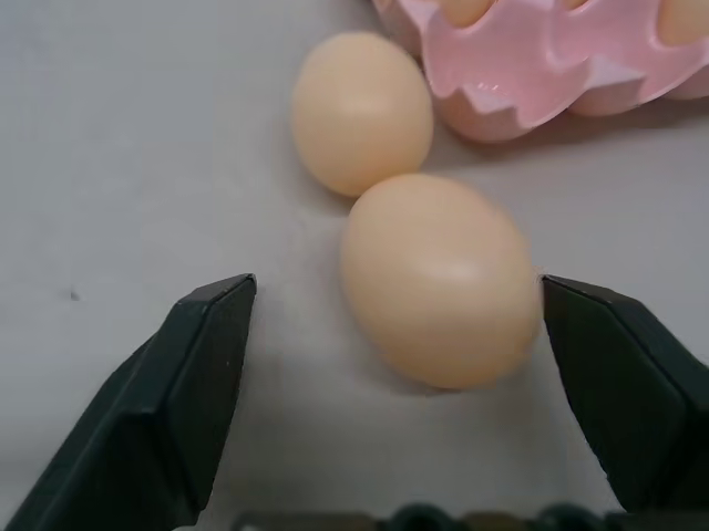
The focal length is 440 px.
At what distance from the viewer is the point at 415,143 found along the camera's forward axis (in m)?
0.11

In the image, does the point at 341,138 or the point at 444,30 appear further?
the point at 444,30

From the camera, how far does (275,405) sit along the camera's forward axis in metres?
0.10

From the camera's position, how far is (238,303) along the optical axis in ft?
0.29

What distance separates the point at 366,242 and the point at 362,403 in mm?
37

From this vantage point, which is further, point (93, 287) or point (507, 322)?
point (93, 287)

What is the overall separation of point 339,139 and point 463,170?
5.1 cm

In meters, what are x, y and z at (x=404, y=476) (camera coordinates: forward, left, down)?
(0.092, -0.011, 0.044)

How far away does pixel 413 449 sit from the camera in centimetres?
9.5

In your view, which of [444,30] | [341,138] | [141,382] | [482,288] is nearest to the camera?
[141,382]

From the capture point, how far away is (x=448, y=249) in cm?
8.4

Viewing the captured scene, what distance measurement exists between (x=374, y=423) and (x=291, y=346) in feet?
0.09

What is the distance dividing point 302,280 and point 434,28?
3.50 inches

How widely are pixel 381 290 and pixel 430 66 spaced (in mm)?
82

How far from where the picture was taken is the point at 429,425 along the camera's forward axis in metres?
0.10

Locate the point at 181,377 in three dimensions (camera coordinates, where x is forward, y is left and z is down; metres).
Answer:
(0.063, 0.025, 0.016)

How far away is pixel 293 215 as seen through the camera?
0.12 metres

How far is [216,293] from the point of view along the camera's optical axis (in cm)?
8.2

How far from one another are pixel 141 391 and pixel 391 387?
57 millimetres

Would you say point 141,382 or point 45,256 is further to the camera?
point 45,256

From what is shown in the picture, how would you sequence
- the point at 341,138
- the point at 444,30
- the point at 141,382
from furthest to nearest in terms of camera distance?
the point at 444,30 > the point at 341,138 > the point at 141,382

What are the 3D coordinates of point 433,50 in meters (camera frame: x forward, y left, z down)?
(0.134, -0.024, -0.068)

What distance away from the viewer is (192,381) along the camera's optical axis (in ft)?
0.21
